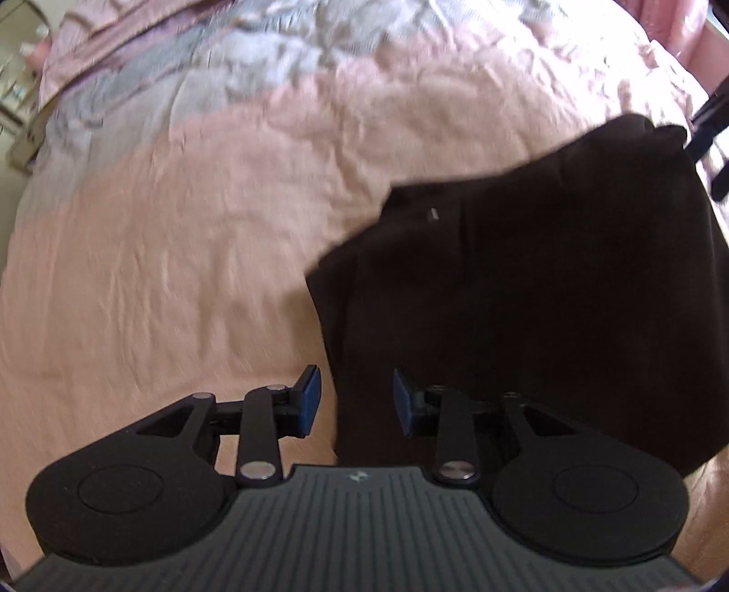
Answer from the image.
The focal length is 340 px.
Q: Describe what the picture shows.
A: A gripper is held over a dark cloth that lies spread out on a pale, patterned bedspread, with part of another dark tool at the right edge.
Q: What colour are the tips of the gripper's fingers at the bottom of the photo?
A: The fingertips are blue.
Q: How far is the spot at (471, 36) from where the picture was taken?
A: Approx. 12.0 inches
Q: Estimate the distance that separates the spot at (471, 36) and the pink bedspread seen at (182, 251).
A: Approx. 16.6 inches
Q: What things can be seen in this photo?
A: There is a dark piece of cloth, a patterned bedspread, and a black gripper with blue-tipped fingers.
